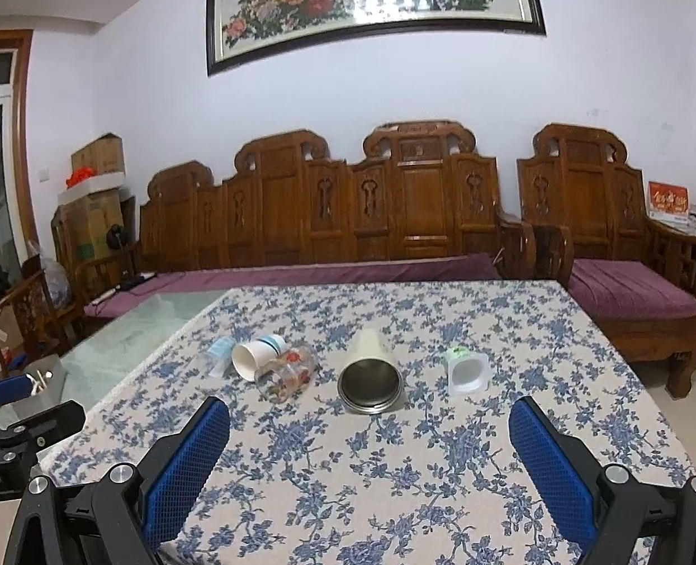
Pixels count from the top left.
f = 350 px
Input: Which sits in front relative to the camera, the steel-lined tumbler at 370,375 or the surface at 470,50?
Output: steel-lined tumbler at 370,375
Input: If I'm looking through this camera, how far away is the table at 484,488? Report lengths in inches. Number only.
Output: 12.3
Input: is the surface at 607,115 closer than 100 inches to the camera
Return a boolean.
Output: True
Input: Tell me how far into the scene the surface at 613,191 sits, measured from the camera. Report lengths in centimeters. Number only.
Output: 125.3
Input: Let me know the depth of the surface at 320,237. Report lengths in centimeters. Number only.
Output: 167.0
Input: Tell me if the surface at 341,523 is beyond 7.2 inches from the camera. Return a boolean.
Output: True
